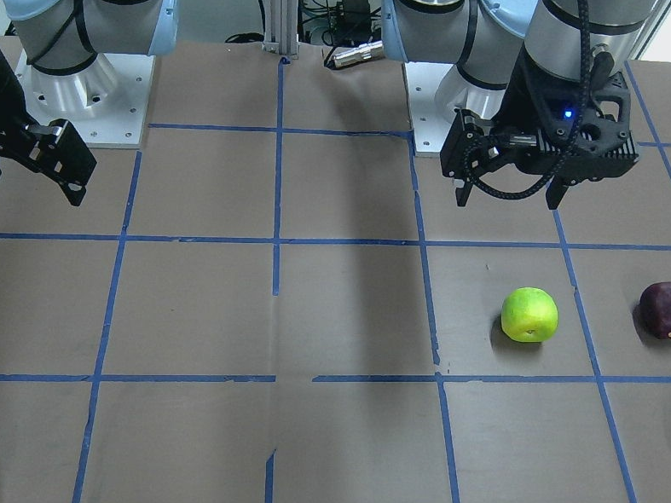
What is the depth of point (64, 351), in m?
0.860
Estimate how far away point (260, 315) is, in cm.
89.9
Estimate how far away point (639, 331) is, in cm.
91.2
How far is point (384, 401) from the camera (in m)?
0.840
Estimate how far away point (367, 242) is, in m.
0.981
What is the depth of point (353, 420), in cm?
82.5
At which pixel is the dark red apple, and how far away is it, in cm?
(667, 309), 87.1 cm
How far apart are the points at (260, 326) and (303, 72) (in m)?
0.557
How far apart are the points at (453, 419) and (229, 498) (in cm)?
32.2
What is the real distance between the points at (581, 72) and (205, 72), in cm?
87.5
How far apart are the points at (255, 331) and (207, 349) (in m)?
0.075
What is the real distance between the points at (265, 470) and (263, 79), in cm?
74.2
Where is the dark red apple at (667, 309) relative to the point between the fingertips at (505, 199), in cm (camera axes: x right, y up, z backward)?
32.1, -12.0, -27.1
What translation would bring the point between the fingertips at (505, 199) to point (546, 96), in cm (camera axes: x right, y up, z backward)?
-1.5, 5.5, 14.9
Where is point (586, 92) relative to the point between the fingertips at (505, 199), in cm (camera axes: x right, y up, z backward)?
1.5, 5.7, 15.1
